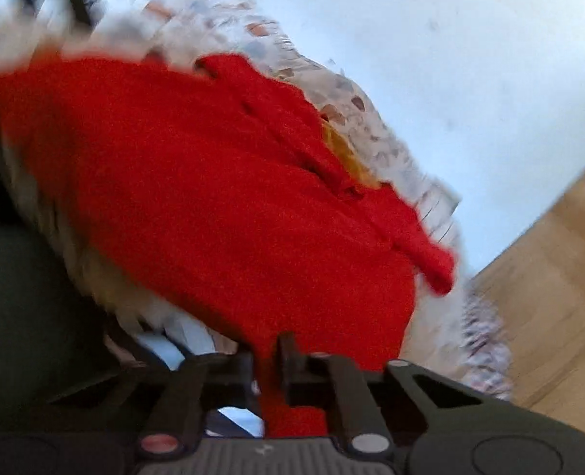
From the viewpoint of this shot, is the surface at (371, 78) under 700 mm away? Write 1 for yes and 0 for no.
0
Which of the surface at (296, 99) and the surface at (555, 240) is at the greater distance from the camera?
I'd go with the surface at (555, 240).
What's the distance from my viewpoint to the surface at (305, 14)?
I'd say 1532 mm.
